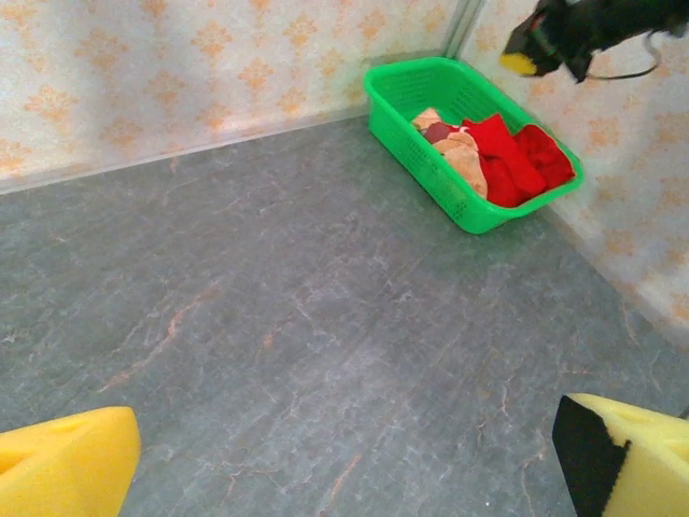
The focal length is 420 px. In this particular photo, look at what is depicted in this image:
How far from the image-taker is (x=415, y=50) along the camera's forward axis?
0.819 m

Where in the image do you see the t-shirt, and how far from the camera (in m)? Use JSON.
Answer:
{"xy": [506, 162], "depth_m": 0.716}

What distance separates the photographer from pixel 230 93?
0.667 meters

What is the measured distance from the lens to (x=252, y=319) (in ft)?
1.737

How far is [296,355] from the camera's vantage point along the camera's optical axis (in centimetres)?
51.4

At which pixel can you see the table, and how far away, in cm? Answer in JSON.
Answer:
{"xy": [270, 302], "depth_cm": 54.9}

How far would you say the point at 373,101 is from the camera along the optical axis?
0.728 m

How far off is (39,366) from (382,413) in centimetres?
37.9

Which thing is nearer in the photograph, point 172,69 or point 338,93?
point 172,69

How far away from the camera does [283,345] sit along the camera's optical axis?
519mm

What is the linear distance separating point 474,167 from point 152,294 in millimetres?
508

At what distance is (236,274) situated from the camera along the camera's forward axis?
0.562m

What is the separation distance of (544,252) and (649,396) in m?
0.257

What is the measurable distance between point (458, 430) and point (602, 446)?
0.468 meters

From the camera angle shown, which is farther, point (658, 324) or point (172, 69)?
point (658, 324)

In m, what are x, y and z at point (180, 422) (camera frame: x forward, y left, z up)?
(0.443, 0.167, -0.172)

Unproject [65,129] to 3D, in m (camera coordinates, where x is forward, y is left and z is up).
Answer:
(0.567, 0.370, 0.175)

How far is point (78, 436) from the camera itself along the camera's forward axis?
0.075 meters

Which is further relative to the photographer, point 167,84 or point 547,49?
point 167,84

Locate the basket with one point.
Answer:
[404,117]
